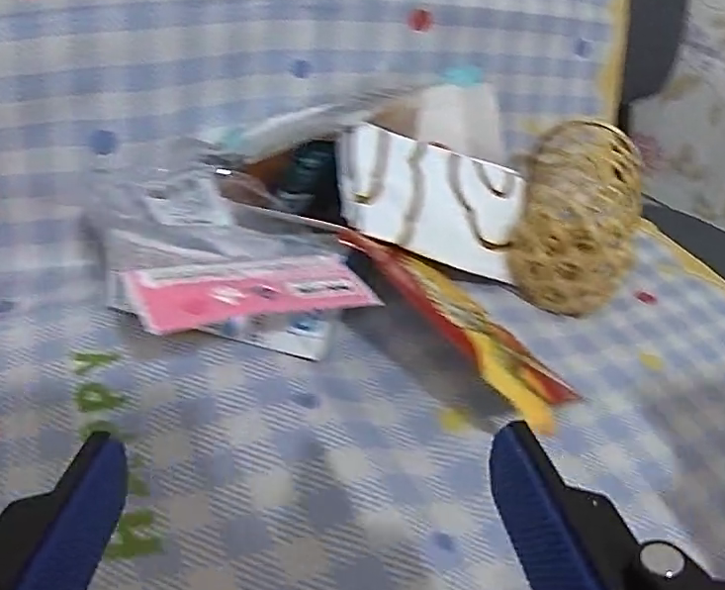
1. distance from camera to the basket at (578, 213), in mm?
314 millimetres.
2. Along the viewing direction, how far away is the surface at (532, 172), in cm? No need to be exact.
38 centimetres.
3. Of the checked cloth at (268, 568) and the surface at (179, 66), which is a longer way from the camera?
The surface at (179, 66).
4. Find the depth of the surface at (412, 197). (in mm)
319 millimetres.
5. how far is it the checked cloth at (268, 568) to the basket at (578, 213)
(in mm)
237 millimetres.
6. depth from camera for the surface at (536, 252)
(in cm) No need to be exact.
33 centimetres.
